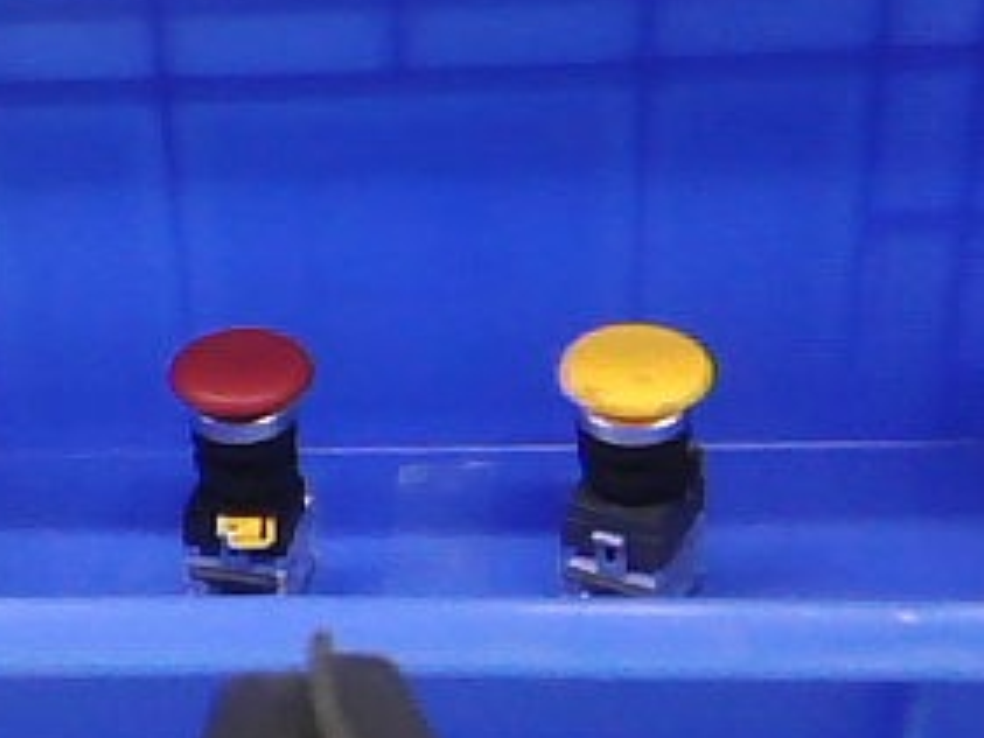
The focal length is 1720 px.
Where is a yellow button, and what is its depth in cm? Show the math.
Pixel: (635, 375)
Endpoints: (558, 375), (716, 375)
Apparent size = 716 − 558 = 158 px
Actual size ≈ 3.9 cm
Depth = focal length × actual size / apparent size = 1720 × 3.9 / 158 = 42.5 cm
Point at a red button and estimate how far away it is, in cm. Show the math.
Pixel: (239, 375)
Endpoints: (169, 375), (313, 375)
Apparent size = 313 − 169 = 144 px
Actual size ≈ 3.8 cm
Depth = focal length × actual size / apparent size = 1720 × 3.8 / 144 = 45.4 cm
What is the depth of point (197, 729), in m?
0.21
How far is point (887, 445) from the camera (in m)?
0.54
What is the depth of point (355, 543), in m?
0.51
